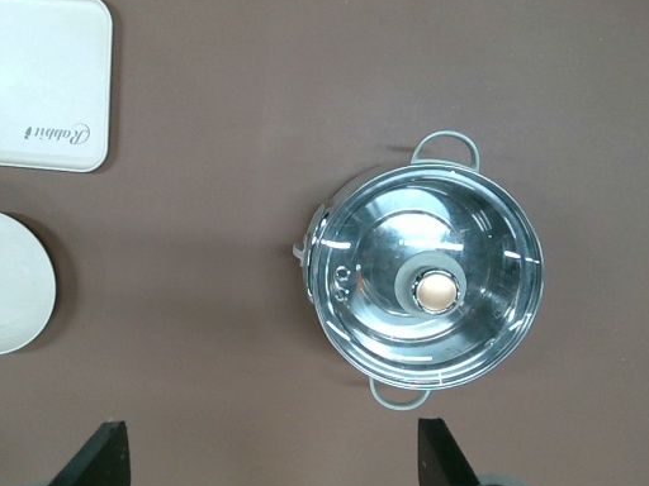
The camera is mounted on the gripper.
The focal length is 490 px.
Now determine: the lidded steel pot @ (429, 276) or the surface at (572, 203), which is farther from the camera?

The surface at (572, 203)

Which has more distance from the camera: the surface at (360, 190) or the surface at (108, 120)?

The surface at (108, 120)

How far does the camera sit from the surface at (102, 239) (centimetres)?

64.5 centimetres

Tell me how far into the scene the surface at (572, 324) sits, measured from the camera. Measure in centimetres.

65.1 centimetres

